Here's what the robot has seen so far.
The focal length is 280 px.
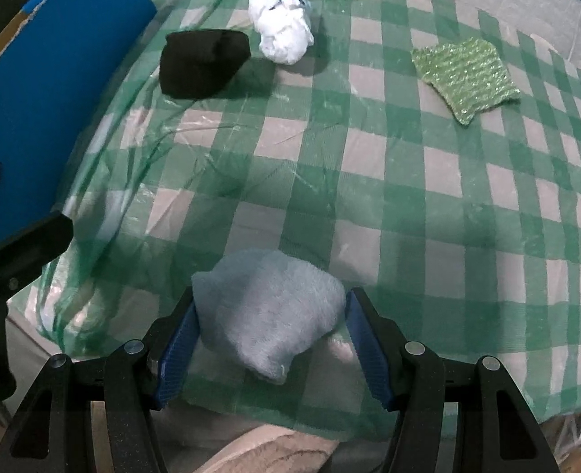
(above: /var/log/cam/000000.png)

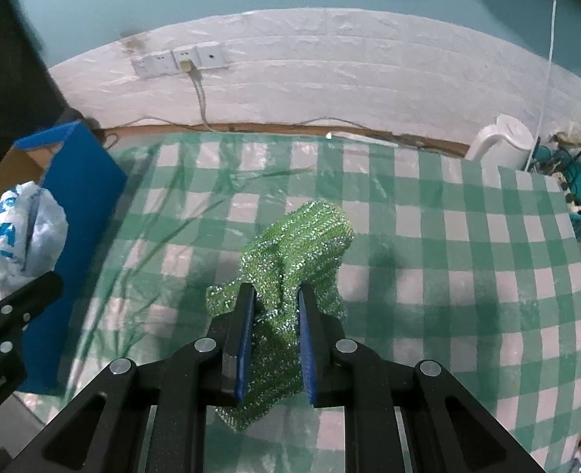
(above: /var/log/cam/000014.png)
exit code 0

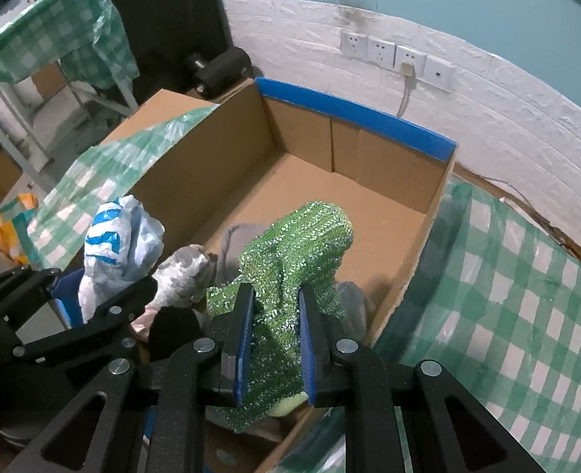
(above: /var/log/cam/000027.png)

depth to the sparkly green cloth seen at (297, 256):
4.8 in
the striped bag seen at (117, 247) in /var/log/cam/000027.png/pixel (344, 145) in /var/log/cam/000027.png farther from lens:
pixel (344, 145) in /var/log/cam/000027.png
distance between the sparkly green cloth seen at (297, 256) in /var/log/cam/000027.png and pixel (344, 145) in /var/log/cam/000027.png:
7.8 in
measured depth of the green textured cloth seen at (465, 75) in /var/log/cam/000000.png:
6.8 in
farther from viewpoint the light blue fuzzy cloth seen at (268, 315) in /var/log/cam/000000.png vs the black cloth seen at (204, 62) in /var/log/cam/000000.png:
the black cloth
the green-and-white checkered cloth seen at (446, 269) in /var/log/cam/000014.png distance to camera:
9.9 in
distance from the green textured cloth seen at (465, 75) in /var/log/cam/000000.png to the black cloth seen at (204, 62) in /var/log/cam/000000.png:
8.1 in
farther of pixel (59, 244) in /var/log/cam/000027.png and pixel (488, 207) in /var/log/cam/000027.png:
pixel (59, 244) in /var/log/cam/000027.png
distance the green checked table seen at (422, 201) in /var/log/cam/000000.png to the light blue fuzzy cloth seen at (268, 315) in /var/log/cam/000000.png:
4.9 in
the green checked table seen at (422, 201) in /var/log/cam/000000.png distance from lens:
6.6 in
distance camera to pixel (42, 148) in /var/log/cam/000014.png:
10.7 in
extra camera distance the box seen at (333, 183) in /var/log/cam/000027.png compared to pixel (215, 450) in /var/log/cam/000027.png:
6.5 in
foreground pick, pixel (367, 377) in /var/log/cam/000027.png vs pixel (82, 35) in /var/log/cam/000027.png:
pixel (367, 377) in /var/log/cam/000027.png
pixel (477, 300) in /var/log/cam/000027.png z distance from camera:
9.3 in
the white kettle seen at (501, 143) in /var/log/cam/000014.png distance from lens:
19.4 in
